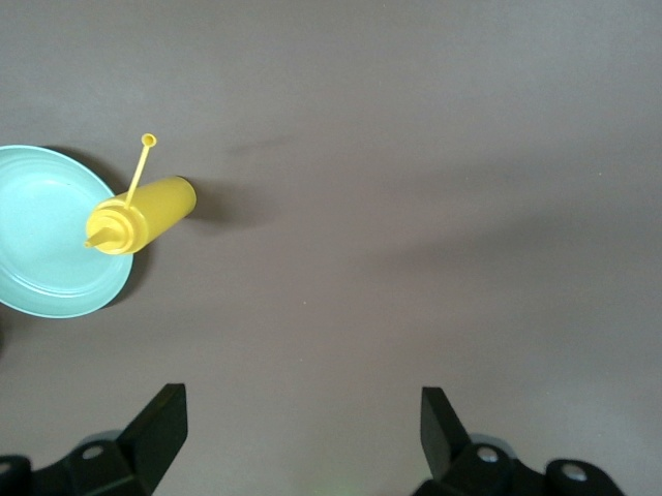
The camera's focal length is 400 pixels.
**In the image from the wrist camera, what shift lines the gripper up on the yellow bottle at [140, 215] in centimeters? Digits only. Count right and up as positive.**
-14.3, +6.9

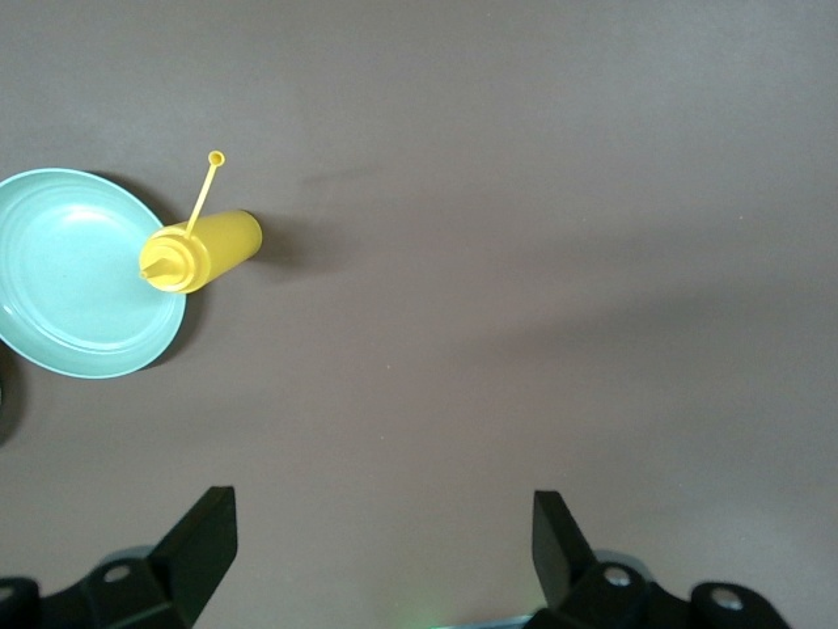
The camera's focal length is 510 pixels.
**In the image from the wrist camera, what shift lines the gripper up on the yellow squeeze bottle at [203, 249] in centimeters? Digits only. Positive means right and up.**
-13.9, +8.4

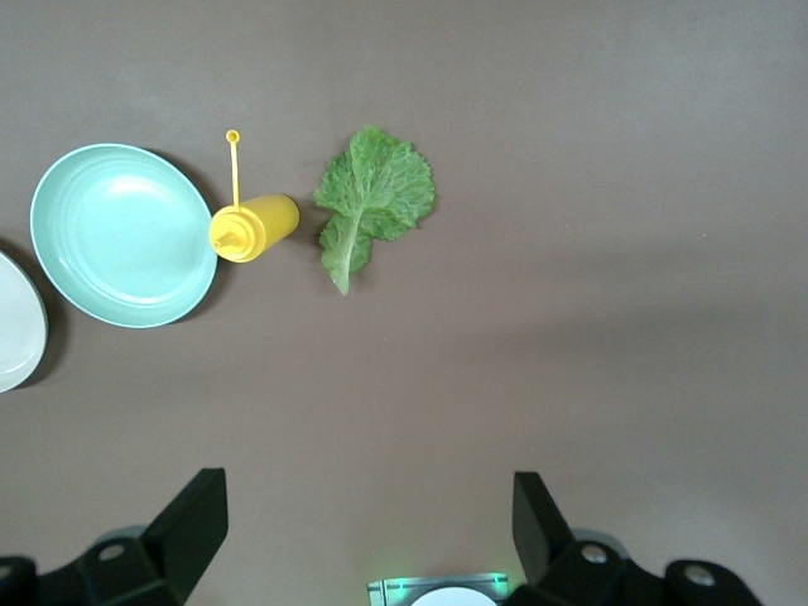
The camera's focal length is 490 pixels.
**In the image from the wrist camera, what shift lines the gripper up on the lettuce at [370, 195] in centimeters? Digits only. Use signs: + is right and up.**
-2.4, +13.3

